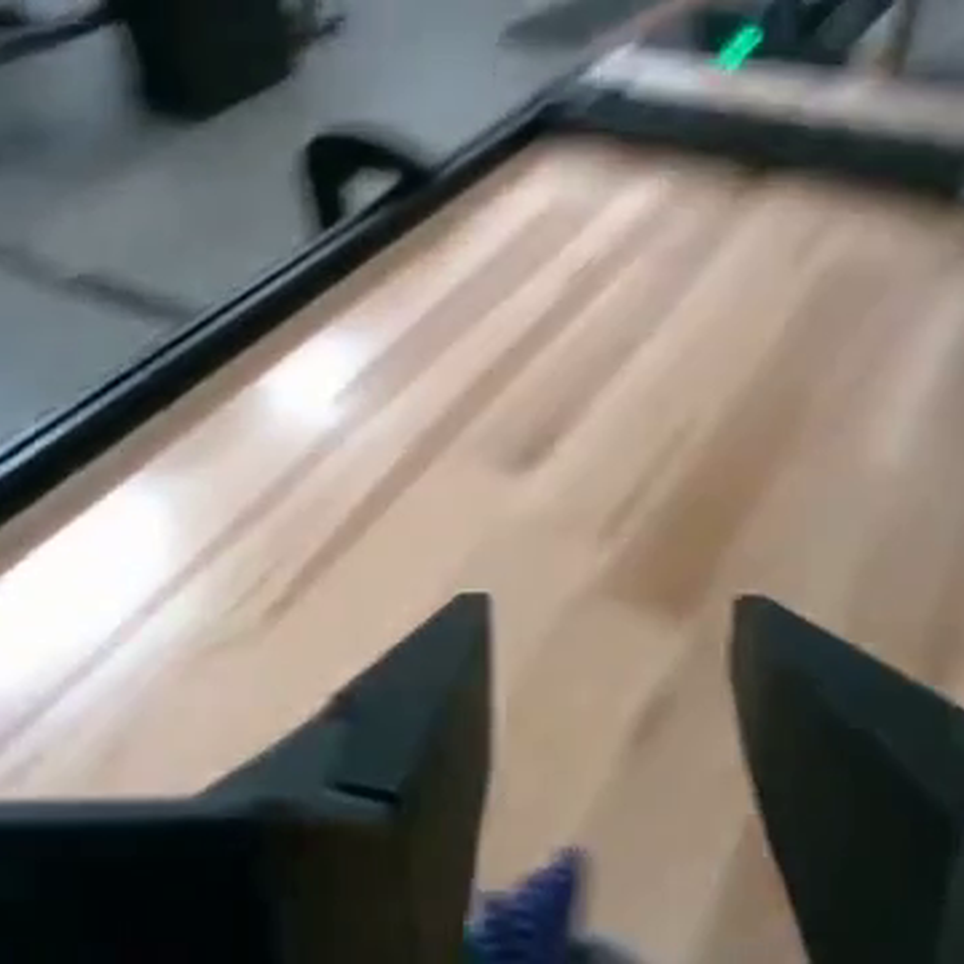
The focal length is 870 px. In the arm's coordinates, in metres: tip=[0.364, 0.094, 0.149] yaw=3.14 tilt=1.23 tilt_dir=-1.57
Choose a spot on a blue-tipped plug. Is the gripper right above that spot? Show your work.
Blue-tipped plug: pixel (515, 911)
Where the gripper would land: below the picture
Error right in the picture ~ -0.025 m
Error up in the picture ~ 0.034 m
Picture right, in the arm's axes = (cos(yaw), sin(yaw)) = (cos(3.14), sin(3.14)) = (-1.000, 0.002)
Picture up, in the arm's axes = (-sin(yaw), cos(yaw)) = (-0.002, -1.000)
Move = error right * picture right + error up * picture up = -0.025 * (-1.000, 0.002) + 0.034 * (-0.002, -1.000) = (0.025, -0.034) m
New position = tip + move = (0.364, 0.094) + (0.025, -0.034) = (0.389, 0.060) m
Length of the move = sqrt(0.025**2 + (-0.034)**2) = 0.042 m
Lined up (within 0.02 m)? 0.042 >= 0.02, so no
